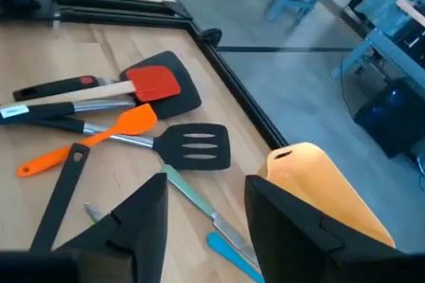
### Please report the left/right offset of the red spatula at (155, 84) from the gripper. Use mm. A rough figure will do. Reply in plain English.
56 mm to the left to line up with the red spatula at (155, 84).

### distance from camera to the red spatula at (155, 84)? Use mm. A rough figure will do. Tell me briefly.
521 mm from the camera.

